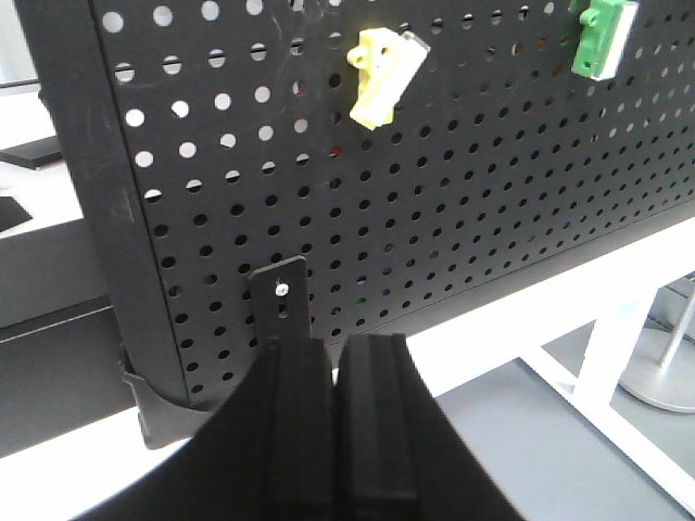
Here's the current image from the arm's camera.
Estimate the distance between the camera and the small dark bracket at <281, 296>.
I'd say 0.263 m.
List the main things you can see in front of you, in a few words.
Black perforated board, yellow piece, green piece, dark bracket, white table, gripper fingers
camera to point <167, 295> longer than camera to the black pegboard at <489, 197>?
No.
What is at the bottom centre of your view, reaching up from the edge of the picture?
Your dark gripper fingers
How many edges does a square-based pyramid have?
Eight edges
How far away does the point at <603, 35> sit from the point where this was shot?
Estimated at 0.258 m.
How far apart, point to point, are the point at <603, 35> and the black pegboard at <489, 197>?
It comes to 0.096 m.
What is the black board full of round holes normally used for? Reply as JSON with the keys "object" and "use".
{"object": "pegboard", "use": "hanging and organizing tools or other items"}
